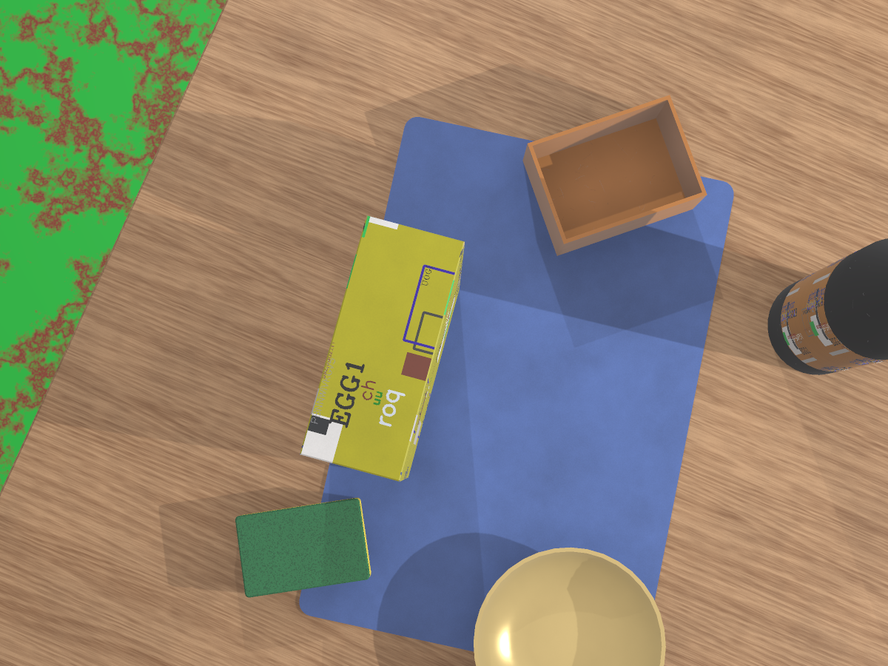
Check whether the width of the sponge at pixel <303, 547> is under 10 centimetres. Return a boolean.
Answer:
True
More than 2.8 centimetres wide: is that true of the box at pixel <385, 350>? Return a boolean.
Answer:
True
Pick the nearer of the bin and the box at pixel <385, 350>.
Answer:
box
For my lab report, what is the width of the bin? (in cm) Just the number.
Answer:
12.0
